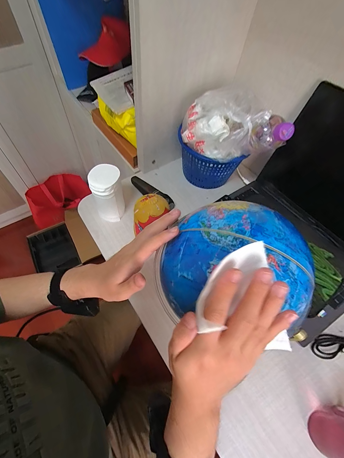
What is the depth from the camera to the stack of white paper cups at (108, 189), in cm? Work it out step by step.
Opposite edges: (102, 164), (110, 222)
Physical size across the view ≈ 14.6 cm
Size in pixels = sqrt((110 - 102)^2 + (222 - 164)^2) = 59 px
Focal length ≈ 210 px
Depth = focal length * physical size / size in pixels = 210 * 14.6 / 59 = 52.0 cm
